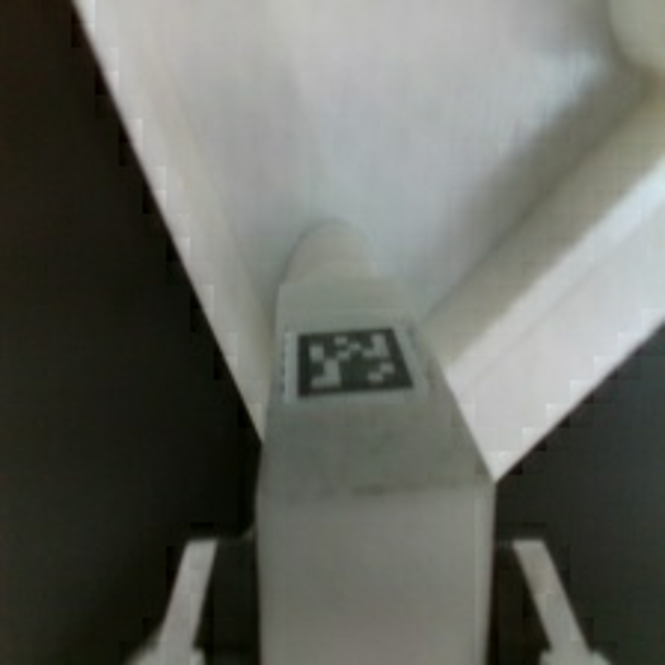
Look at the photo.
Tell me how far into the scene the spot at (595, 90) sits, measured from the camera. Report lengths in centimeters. 14.6 centimeters.
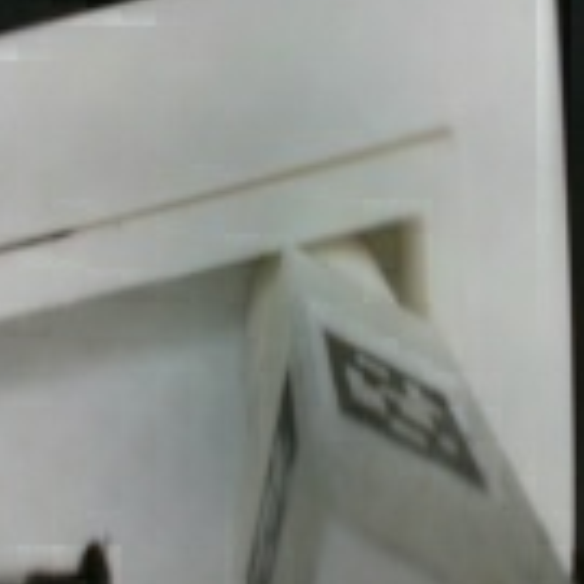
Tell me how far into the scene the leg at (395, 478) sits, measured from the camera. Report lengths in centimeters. 7.8 centimeters.
